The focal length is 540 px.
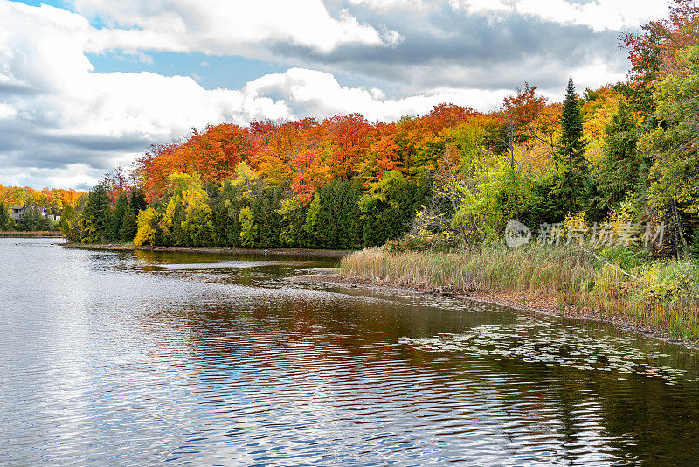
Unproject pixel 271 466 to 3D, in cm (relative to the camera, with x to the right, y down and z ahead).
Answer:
(-101, 302, 702)

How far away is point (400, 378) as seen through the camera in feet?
37.7

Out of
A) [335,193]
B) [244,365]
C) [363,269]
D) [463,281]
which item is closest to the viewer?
[244,365]

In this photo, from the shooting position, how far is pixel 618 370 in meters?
12.3

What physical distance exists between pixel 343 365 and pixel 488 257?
16.1m

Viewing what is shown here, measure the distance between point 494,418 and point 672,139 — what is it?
712 inches

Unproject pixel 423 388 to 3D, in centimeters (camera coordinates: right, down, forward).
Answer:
(146, 306, 1066)

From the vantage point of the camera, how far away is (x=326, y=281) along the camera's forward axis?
34.1m

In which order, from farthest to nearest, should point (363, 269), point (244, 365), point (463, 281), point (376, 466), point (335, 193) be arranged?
point (335, 193), point (363, 269), point (463, 281), point (244, 365), point (376, 466)

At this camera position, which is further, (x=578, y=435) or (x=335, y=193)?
(x=335, y=193)

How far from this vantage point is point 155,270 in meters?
43.1

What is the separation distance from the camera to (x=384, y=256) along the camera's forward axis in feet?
105

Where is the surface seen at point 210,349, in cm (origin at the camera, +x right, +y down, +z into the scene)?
(-372, 309, 1444)

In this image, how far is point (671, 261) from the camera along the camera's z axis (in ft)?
70.6

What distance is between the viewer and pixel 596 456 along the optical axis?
24.5 ft

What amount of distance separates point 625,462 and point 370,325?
1133 centimetres

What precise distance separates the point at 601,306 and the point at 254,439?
15895 mm

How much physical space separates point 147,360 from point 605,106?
47.0 meters

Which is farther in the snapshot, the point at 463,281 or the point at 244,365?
the point at 463,281

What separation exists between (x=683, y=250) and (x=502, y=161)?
15.7 meters

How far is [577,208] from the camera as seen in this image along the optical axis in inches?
1478

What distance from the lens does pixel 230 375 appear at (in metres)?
11.6
